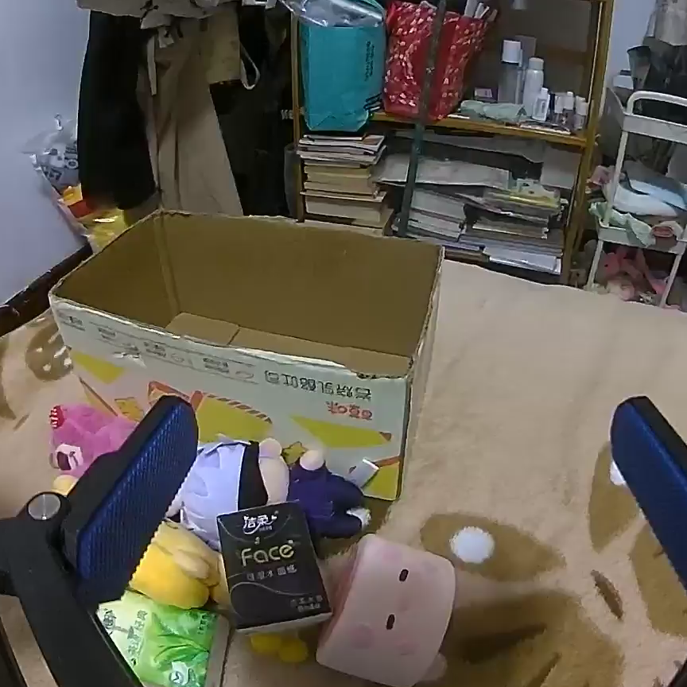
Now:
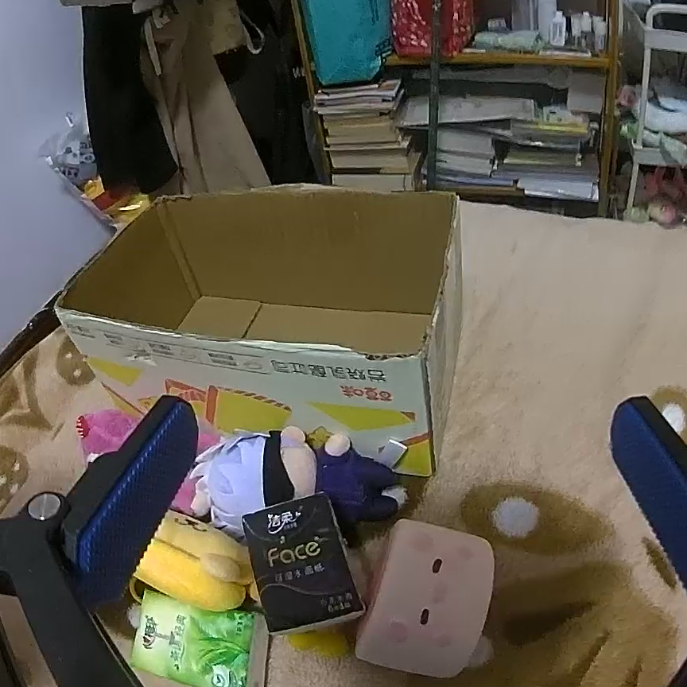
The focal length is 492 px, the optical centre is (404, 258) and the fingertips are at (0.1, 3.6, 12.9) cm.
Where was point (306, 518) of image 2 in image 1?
[281, 523]
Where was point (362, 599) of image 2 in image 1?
[331, 603]
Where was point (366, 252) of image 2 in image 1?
[349, 288]
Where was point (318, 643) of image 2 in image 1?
[278, 648]
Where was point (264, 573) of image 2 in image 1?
[236, 571]
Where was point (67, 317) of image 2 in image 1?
[60, 306]
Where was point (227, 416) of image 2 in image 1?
[208, 422]
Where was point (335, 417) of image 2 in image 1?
[314, 432]
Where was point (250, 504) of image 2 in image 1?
[224, 507]
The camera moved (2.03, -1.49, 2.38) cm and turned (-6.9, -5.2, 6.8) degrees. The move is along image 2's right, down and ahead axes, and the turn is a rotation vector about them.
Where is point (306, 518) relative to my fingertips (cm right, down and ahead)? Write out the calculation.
In image 1: (281, 523)
Lens distortion: noticeable, but triangulation still works here
Without the rotation = (281, 523) rotated by (6.9, 5.2, -6.8) degrees = (359, 457)
Shift in y = 457 - 518 = -61 px
Pixels from centre = 457 - 258 = 199 px
Depth = (focal length × move down - pixels from centre × move ahead) / shift = (492 × (-1.49) - 199 × 2.38) / (-61) = (-733.08 - 473.62) / (-61) = -1206.7 / (-61) = 19.8 cm
Right of the camera ≈ -4.4 cm
Down from the camera ≈ 11.8 cm
From the fingertips = (right, down, depth) - fingertips = (-4.4, 11.8, 19.8) - (0.1, 3.6, 12.9) = (-4.5, 8.2, 6.9) cm
If I closed now, would that point be between the fingertips? no
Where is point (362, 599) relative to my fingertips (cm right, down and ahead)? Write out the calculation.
In image 1: (331, 603)
Lens distortion: noticeable, but triangulation still works here
Without the rotation = (331, 603) rotated by (6.9, 5.2, -6.8) degrees = (414, 523)
Shift in y = 523 - 599 = -76 px
Pixels from centre = 523 - 258 = 265 px
Depth = (focal length × move down - pixels from centre × move ahead) / shift = (492 × (-1.49) - 265 × 2.38) / (-76) = (-733.08 - 630.7) / (-76) = -1363.78 / (-76) = 17.9 cm
Right of the camera ≈ -1.8 cm
Down from the camera ≈ 15.1 cm
From the fingertips = (right, down, depth) - fingertips = (-1.8, 15.1, 17.9) - (0.1, 3.6, 12.9) = (-1.9, 11.5, 5.0) cm
If I closed now, would that point be between the fingertips? no
